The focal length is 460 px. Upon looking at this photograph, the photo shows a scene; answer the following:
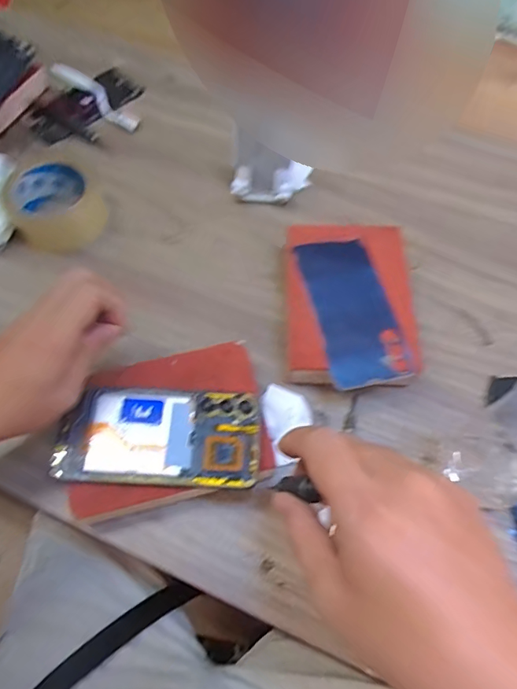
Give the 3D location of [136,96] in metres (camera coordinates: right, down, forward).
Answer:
(-0.161, -0.328, 0.600)

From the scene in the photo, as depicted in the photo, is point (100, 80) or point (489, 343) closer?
point (489, 343)

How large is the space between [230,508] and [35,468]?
0.545 ft

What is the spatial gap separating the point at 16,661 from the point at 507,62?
7.099 ft

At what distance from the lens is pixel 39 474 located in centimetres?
37.9

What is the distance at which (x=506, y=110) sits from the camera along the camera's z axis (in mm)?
1640

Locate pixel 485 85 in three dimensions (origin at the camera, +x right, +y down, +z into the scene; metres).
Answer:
(0.818, -0.934, 1.651)

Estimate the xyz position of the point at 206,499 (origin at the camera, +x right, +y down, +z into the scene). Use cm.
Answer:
(-4.3, 12.7, 38.3)

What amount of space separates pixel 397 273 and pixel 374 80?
42.9 centimetres

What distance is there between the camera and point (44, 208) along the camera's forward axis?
0.526m

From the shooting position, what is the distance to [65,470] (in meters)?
0.356

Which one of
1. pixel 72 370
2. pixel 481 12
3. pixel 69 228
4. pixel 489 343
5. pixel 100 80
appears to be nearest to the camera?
pixel 72 370

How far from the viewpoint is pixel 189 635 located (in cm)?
51.6

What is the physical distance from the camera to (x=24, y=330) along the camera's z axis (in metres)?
0.321

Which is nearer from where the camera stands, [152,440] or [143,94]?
[152,440]

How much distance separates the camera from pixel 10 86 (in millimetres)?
540

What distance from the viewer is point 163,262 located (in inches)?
19.22

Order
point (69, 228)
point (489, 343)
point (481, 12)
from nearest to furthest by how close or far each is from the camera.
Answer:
point (489, 343) < point (69, 228) < point (481, 12)

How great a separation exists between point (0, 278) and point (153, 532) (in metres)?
0.308

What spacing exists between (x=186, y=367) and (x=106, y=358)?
81 millimetres

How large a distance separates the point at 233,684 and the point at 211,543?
0.650ft

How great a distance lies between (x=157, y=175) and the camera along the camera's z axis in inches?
22.24

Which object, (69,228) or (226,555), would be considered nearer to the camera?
(226,555)
